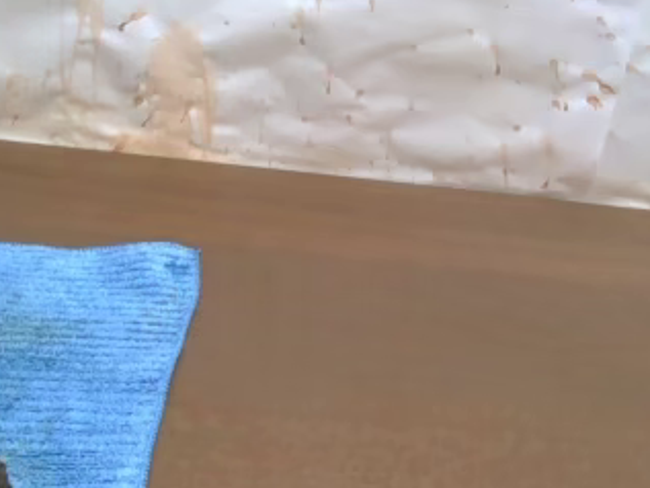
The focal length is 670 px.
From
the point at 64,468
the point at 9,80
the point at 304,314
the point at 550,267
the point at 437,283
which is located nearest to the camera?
the point at 64,468

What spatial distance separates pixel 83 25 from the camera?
57.4cm

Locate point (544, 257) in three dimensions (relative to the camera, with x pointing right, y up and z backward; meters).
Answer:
(0.174, -0.011, -0.530)

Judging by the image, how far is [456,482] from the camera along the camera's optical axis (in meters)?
0.32

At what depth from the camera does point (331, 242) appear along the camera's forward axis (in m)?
0.51

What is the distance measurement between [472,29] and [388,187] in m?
0.15

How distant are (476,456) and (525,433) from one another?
0.117ft

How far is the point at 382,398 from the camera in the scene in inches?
14.42

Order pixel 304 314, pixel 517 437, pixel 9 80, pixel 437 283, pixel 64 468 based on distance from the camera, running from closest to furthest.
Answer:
pixel 64 468 → pixel 517 437 → pixel 304 314 → pixel 437 283 → pixel 9 80

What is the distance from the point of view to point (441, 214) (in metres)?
0.58

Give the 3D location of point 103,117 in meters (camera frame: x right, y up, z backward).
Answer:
(-0.204, 0.116, -0.612)

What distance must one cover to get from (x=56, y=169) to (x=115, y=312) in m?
0.22

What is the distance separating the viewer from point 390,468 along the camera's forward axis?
1.061 ft

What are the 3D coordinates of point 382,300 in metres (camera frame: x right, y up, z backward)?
(0.039, -0.038, -0.452)

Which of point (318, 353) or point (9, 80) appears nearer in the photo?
point (318, 353)

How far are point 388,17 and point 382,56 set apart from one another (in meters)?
0.03

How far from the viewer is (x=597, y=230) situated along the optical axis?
587mm

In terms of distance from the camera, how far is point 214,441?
0.33 metres

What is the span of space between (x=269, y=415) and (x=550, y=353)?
0.19 m

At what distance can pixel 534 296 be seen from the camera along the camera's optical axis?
0.48m

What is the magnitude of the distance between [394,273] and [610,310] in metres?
0.15

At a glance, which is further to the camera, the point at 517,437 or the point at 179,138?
the point at 179,138

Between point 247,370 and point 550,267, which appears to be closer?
point 247,370
